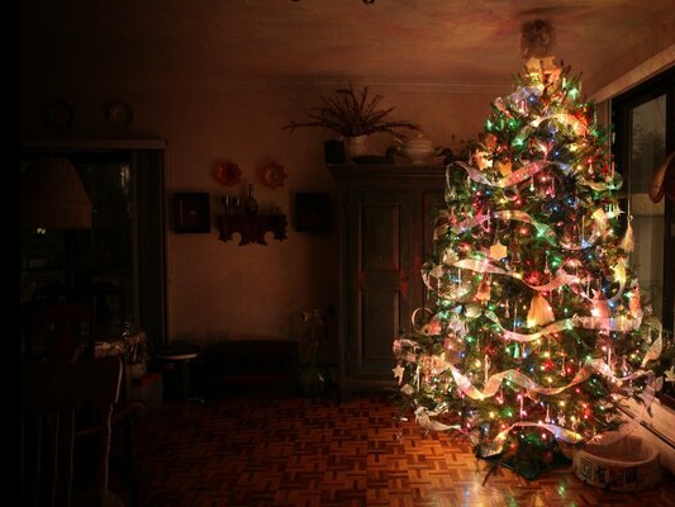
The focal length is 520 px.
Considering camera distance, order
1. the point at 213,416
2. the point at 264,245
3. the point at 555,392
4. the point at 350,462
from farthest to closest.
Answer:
the point at 264,245 > the point at 213,416 > the point at 350,462 > the point at 555,392

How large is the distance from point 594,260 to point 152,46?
3182 millimetres

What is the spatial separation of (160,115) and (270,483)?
3.21m

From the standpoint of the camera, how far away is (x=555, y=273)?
267 centimetres

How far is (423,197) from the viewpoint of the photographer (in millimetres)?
4128

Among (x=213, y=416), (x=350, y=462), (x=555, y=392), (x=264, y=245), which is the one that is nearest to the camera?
(x=555, y=392)

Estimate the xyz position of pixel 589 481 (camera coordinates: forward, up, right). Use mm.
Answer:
(2760, -1211, 1342)

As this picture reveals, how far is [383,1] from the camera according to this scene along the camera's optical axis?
2884mm

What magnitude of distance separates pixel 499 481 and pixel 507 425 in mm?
330

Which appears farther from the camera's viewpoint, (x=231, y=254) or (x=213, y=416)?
(x=231, y=254)

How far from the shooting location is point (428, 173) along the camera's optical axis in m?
4.06

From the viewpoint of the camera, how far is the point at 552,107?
272 centimetres

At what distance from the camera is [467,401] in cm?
284

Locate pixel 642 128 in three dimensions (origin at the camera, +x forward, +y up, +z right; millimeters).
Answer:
(3539, 853, 2088)

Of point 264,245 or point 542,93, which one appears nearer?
point 542,93

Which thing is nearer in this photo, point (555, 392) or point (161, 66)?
point (555, 392)

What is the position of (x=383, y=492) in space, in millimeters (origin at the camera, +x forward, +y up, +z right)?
(2706, -1240, 237)

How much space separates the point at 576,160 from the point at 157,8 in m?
2.48

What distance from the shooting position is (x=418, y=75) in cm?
434

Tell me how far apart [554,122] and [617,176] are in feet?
1.46

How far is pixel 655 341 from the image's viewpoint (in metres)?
2.72

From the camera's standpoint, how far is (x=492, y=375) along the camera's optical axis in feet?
8.98

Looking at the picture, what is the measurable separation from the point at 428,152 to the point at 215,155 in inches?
72.4
